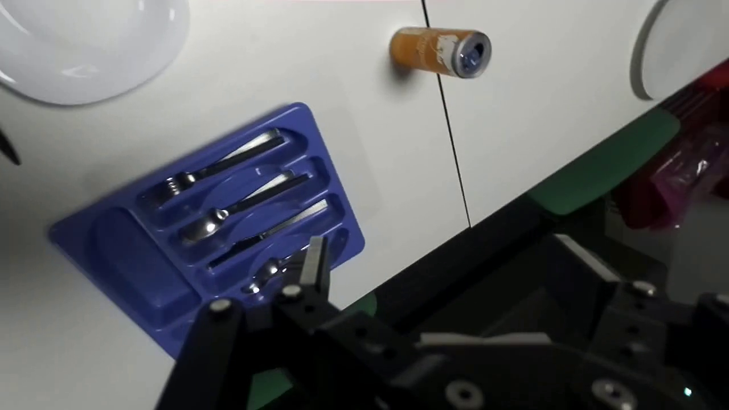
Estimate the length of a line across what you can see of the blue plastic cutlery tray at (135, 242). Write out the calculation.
Physical span ≈ 35.5 cm
Opposite edges: (107, 294), (335, 172)
Span in pixels = √((335 - 107)² + (294 - 172)²) = 259 px
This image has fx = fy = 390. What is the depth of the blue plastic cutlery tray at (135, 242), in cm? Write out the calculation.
Depth = focal length · physical span / span in pixels = 390 · 35.5 / 259 = 53.5 cm
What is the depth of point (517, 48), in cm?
69.6
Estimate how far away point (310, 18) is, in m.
0.521
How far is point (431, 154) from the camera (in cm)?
70.6
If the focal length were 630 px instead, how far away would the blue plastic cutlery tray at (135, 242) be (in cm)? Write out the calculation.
Depth = focal length · physical span / span in pixels = 630 · 35.5 / 259 = 86.4 cm
